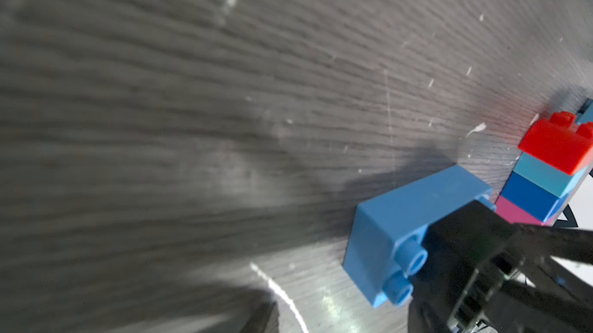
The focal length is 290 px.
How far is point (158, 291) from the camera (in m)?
0.066
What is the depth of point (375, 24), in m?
0.068
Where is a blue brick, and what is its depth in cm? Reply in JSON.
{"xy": [403, 230], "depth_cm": 9.2}
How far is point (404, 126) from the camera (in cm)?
9.6
